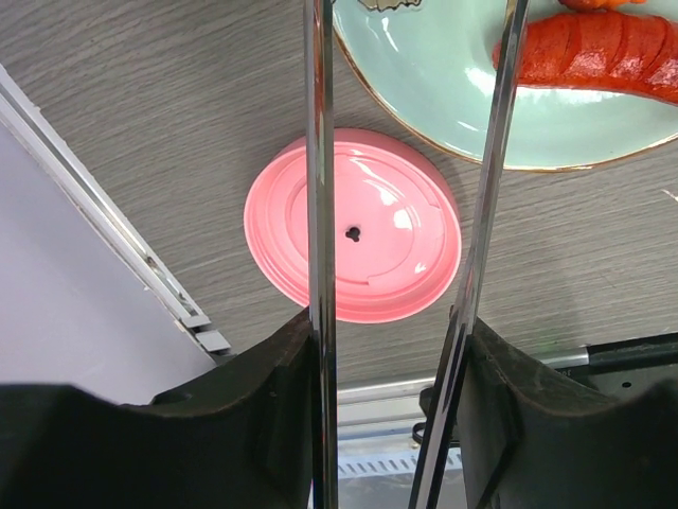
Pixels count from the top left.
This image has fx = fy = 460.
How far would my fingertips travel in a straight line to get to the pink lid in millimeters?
The fingertips are 124 mm from the pink lid.
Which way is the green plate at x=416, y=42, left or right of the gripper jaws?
Right, as far as I can tell.
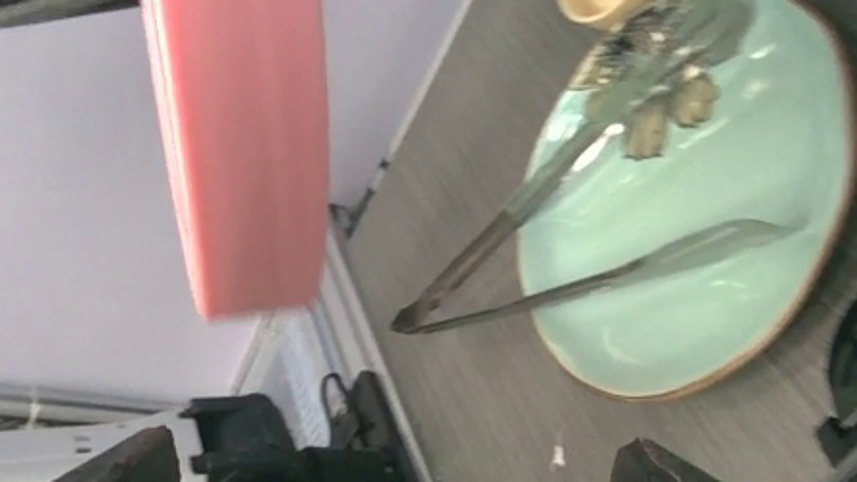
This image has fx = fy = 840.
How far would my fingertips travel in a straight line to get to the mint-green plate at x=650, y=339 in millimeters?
The fingertips are 270 mm from the mint-green plate.
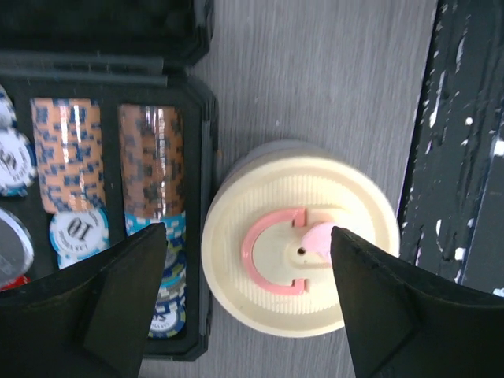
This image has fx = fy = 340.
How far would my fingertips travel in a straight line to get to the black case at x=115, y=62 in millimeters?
The fingertips are 130 mm from the black case at x=115, y=62.
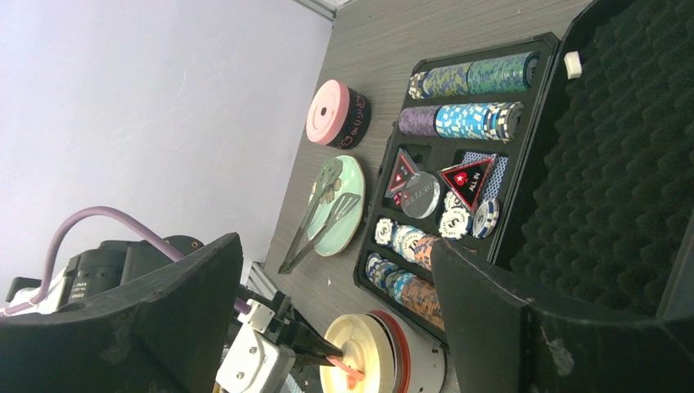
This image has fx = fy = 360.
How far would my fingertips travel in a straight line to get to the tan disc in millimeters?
The fingertips are 296 mm from the tan disc.
